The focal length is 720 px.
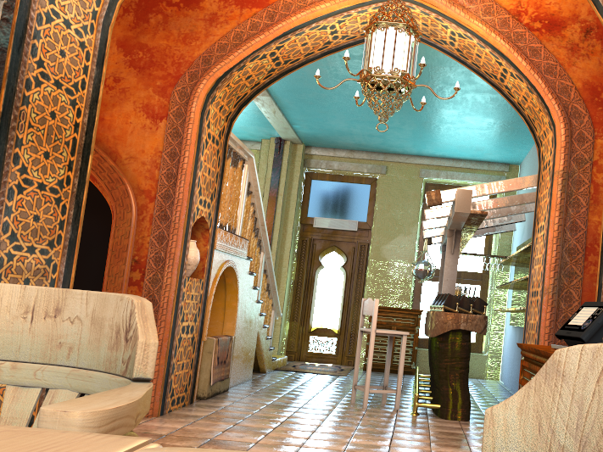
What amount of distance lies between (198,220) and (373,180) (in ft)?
24.7

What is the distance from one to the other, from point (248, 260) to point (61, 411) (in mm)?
9030

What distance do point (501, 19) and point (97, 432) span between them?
681 cm

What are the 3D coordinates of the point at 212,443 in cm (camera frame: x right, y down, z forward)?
(-67, 177, 603)

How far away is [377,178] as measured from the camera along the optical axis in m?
15.1

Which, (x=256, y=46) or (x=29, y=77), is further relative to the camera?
(x=256, y=46)

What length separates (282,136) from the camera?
14421mm

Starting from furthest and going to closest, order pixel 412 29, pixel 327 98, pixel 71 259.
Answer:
pixel 327 98 → pixel 412 29 → pixel 71 259

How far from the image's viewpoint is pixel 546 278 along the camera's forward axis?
263 inches

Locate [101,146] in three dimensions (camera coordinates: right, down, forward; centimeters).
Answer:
(-194, -78, 759)

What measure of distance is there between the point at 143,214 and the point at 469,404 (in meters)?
4.20

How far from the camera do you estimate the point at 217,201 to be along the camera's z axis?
330 inches

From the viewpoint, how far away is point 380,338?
14.0 meters

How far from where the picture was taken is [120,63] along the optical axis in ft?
25.1

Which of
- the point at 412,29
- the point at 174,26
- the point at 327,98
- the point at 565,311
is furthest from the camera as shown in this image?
the point at 327,98

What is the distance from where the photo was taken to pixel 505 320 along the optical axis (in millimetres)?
14193

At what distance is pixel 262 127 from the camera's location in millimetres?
14109

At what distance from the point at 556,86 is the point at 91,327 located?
246 inches

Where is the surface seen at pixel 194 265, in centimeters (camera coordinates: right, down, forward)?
(-107, 42, 782)

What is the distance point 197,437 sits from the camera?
6.24 meters

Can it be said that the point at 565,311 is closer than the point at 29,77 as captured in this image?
No

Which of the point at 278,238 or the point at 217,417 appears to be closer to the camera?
the point at 217,417

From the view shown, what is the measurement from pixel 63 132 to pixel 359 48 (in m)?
5.07
